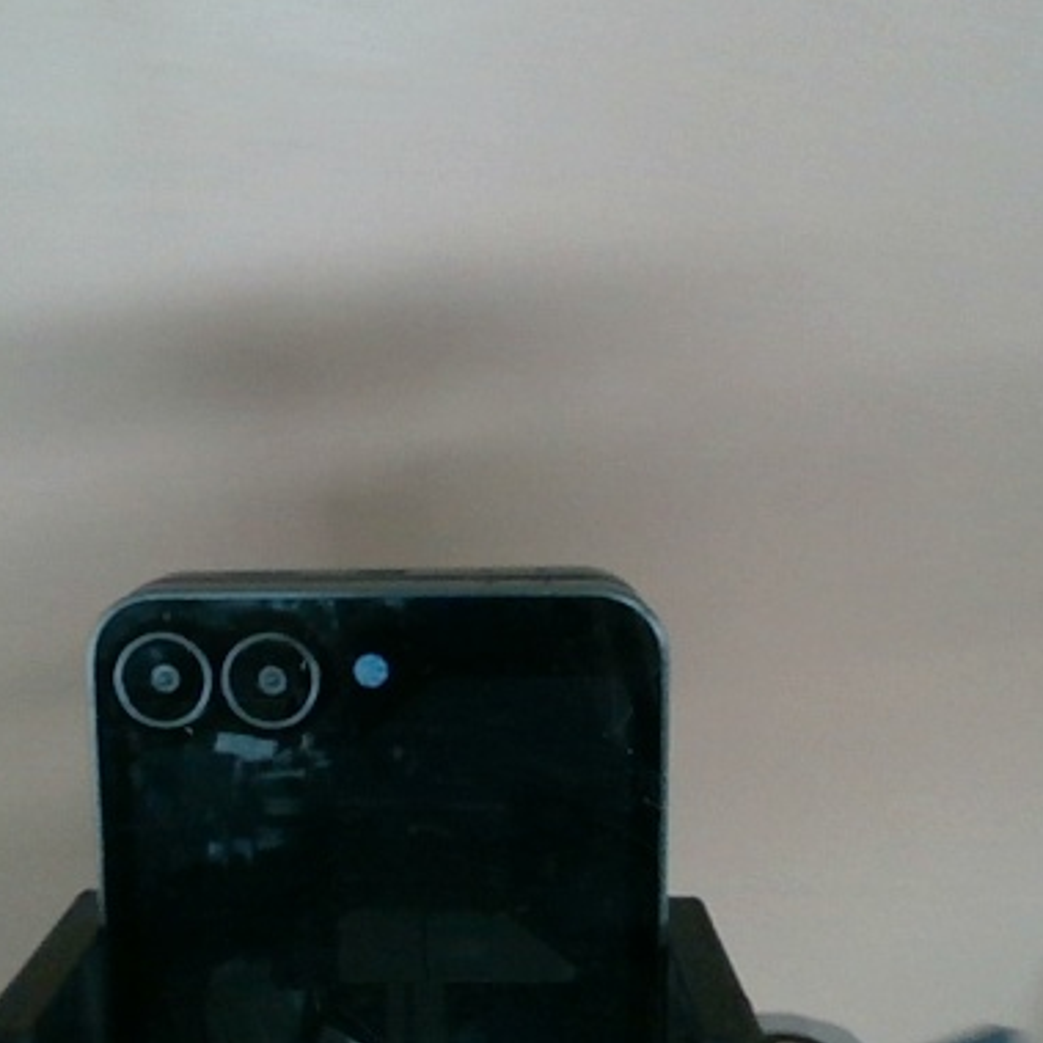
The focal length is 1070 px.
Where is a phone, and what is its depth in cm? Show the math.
Pixel: (383, 780)
Endpoints: (103, 875), (661, 875)
Apparent size = 661 - 103 = 558 px
Actual size ~ 7.0 cm
Distance from the camera = focal length * actual size / apparent size = 1070 * 7.0 / 558 = 13.4 cm
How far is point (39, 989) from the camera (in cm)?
12.7
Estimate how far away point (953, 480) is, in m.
0.322
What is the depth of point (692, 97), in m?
0.276
